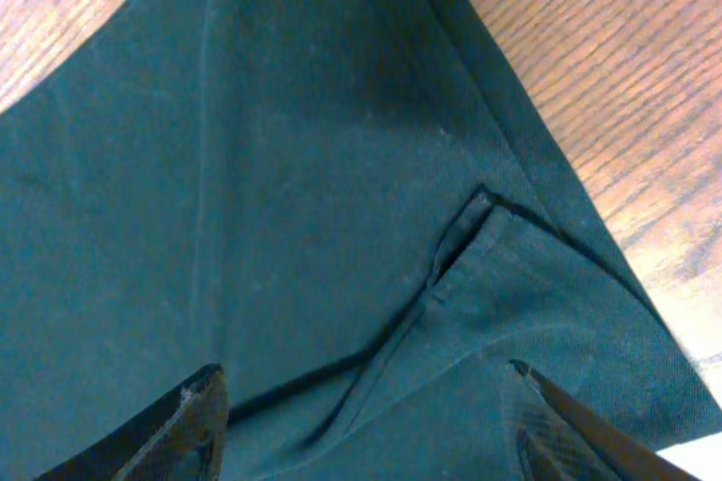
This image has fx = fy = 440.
> Are the gripper fingertips closer than 4 inches to the dark fabric @ (199, 206)?
No.
